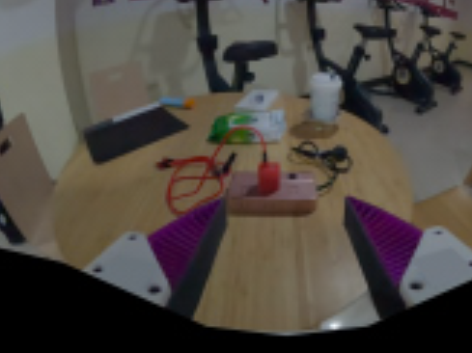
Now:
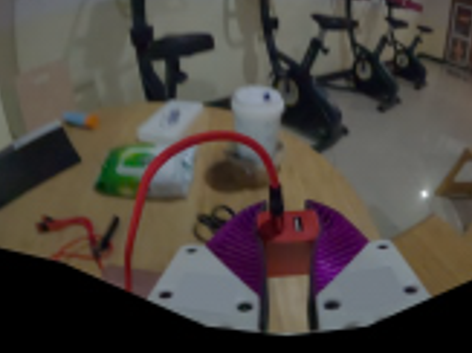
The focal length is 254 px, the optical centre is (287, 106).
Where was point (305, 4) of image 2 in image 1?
[347, 16]
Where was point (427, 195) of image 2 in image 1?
[456, 183]
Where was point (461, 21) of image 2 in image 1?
out of view
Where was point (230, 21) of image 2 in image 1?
[281, 32]
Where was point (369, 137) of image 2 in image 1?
[407, 136]
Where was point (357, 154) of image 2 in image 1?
[396, 150]
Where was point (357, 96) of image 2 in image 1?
[397, 100]
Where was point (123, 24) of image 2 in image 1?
[185, 34]
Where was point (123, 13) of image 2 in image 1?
[185, 24]
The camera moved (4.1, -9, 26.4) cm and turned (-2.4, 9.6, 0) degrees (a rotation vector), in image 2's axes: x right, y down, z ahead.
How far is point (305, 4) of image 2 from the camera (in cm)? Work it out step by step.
Same point in image 1: (347, 16)
Lens distortion: too large to triangulate
Estimated depth ≈ 279.4 cm
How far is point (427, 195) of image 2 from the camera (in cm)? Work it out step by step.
Same point in image 1: (456, 183)
Lens distortion: too large to triangulate
Estimated depth ≈ 151.7 cm
